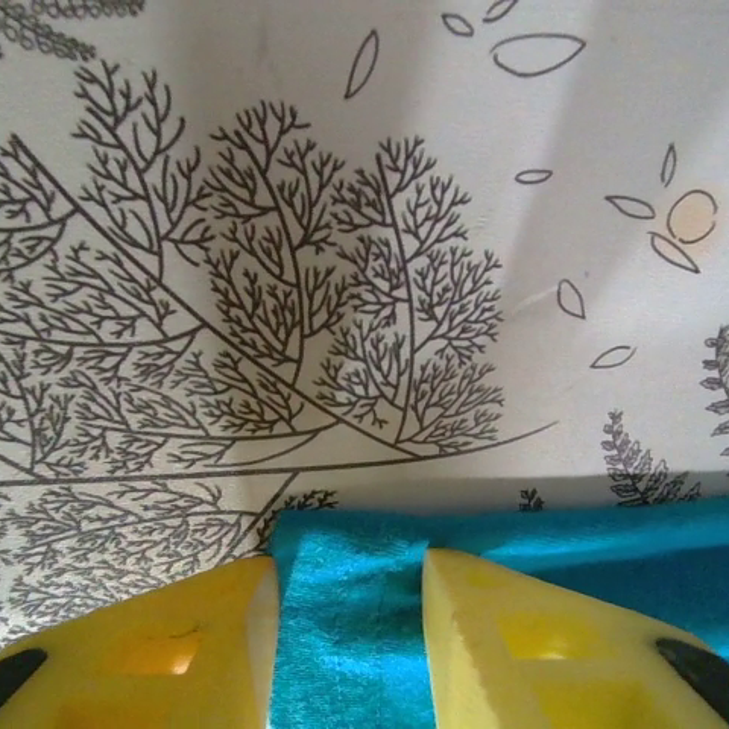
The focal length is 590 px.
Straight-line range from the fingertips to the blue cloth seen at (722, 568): 0.066m.
